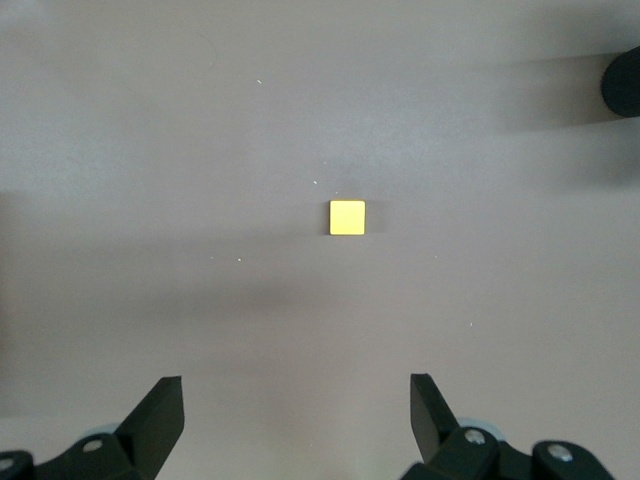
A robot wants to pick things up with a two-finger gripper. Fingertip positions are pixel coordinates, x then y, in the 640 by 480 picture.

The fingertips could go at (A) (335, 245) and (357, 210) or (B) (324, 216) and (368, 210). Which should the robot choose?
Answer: B

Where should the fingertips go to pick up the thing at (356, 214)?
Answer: [[324, 216], [369, 216]]

